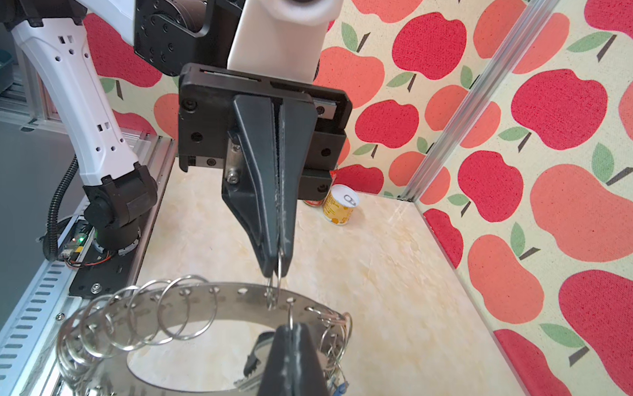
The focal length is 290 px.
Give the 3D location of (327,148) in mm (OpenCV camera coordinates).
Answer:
(6, -31, 193)

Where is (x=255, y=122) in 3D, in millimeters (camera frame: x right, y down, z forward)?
(-30, -35, 140)

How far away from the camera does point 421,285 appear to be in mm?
708

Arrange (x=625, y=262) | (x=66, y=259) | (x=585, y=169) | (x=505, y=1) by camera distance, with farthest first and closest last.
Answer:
(x=505, y=1), (x=585, y=169), (x=625, y=262), (x=66, y=259)

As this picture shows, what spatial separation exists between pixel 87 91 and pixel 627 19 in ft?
2.949

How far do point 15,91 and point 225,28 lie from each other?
2.525 ft

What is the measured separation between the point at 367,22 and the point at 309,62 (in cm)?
56.9

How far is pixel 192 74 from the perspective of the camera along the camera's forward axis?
0.143 meters

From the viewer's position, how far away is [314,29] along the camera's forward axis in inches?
5.55

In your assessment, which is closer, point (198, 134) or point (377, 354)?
point (198, 134)

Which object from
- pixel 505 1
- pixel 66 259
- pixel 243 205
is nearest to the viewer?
pixel 243 205

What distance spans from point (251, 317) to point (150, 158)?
2.142 ft

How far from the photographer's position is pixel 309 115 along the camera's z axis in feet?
0.499

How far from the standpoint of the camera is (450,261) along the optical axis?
828mm

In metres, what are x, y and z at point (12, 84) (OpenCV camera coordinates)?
(-0.733, -0.255, 0.624)

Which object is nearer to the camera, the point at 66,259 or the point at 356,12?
the point at 66,259

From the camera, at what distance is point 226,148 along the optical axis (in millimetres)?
172

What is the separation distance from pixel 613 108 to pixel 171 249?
0.832 meters

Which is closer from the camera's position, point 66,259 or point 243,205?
point 243,205

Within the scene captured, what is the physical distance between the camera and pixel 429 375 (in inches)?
21.92

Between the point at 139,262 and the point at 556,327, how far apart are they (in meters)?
0.766

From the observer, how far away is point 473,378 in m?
0.589

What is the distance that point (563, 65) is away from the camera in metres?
0.647
